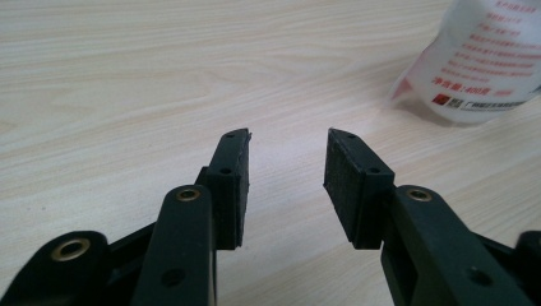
(1) distance from the surface at x=508, y=156 to the pouch at pixel x=485, y=65? (in cm)
Solution: 8.3 cm
(2) Which is at less depth: the pouch at pixel x=485, y=65 or the surface at x=81, y=69?
Solution: the pouch at pixel x=485, y=65
(3) Can you tell how far the surface at x=508, y=156 is from the camera? (in cm)
Solution: 20.2 cm
(4) If I'm looking through this camera, how far away is the surface at x=491, y=93? (in cm)
Solution: 17.9 cm
(5) distance the surface at x=491, y=93 and the surface at x=480, y=176
(in cm)
Solution: 5.5 cm
